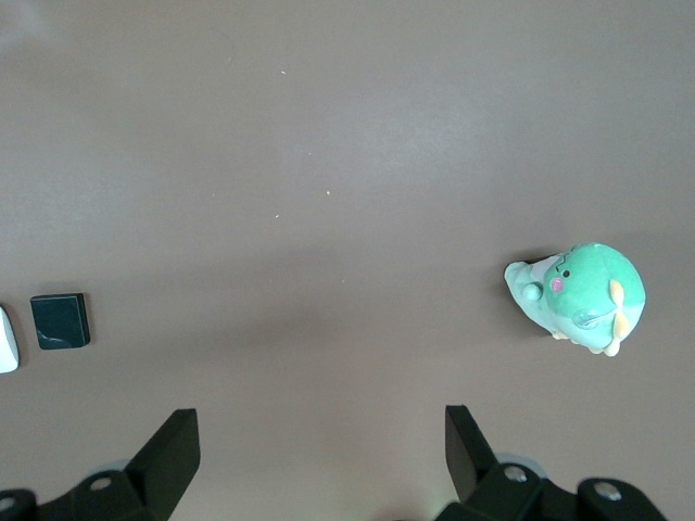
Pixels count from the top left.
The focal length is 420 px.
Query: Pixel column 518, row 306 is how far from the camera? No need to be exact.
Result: Close to 634 mm.
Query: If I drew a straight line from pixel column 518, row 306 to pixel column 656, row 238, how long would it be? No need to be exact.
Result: ~222 mm
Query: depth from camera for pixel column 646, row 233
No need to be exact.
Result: Close to 611 mm.
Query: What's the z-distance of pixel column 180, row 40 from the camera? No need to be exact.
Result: 574 mm, roughly.
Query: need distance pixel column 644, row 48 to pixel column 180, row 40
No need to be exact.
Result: 633 mm or so.
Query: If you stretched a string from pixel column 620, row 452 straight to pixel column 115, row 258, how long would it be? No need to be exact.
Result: About 855 mm apart.
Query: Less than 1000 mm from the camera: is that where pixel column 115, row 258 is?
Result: yep
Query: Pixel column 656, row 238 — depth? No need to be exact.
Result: 612 mm or so.
